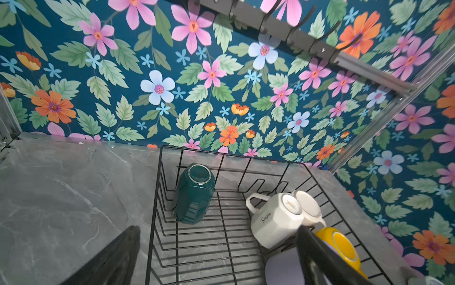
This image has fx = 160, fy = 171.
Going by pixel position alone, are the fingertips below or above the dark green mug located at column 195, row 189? below
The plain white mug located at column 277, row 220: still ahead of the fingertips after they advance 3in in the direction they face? yes
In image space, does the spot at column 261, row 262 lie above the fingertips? no
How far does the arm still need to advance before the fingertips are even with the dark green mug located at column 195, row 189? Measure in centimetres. 17.0cm
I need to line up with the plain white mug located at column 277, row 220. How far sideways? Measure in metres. right by 0.123m
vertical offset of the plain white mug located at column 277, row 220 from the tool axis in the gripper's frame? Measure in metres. down by 0.186m
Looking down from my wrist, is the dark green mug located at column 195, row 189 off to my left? yes
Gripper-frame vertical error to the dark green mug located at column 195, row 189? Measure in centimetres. down by 11.6cm
